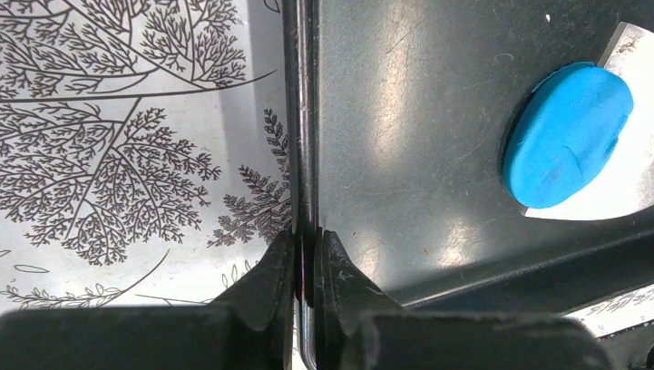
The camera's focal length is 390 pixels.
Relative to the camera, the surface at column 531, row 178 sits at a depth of 7.0 in.
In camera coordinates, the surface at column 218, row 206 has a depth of 5.3 in.
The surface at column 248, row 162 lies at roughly 5.2 in from the camera.
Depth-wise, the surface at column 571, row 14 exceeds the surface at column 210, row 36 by 1.6 in.
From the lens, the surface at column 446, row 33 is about 5.3 in away.
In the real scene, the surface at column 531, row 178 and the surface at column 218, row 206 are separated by 5.4 in, point to point.
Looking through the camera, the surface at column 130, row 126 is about 4.4 in away.
